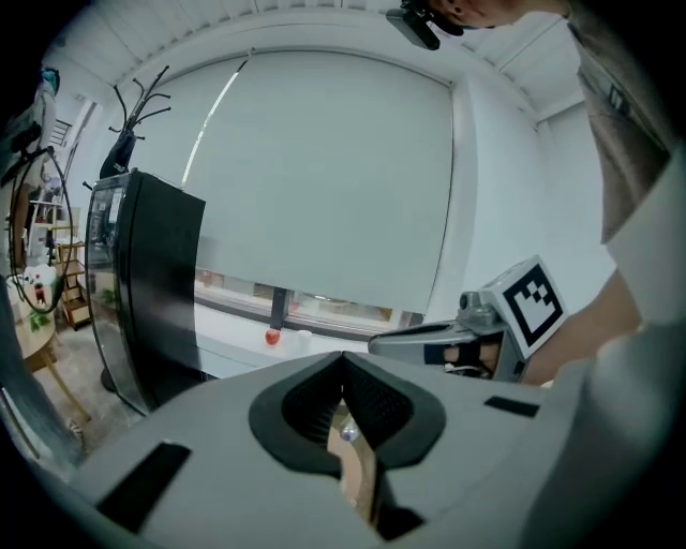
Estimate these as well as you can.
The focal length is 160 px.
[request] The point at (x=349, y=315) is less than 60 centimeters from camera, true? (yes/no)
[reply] No.
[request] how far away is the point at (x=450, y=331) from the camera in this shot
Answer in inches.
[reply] Depth: 5.3 inches.
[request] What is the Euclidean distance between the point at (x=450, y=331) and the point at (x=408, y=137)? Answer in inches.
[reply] Roughly 46.1 inches in a straight line.
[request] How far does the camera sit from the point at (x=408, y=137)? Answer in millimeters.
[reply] Maybe 795 millimeters.
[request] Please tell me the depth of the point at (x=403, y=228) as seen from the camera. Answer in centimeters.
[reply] Estimated at 87.0 centimeters.
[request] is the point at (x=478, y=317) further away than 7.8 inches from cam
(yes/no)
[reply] No.
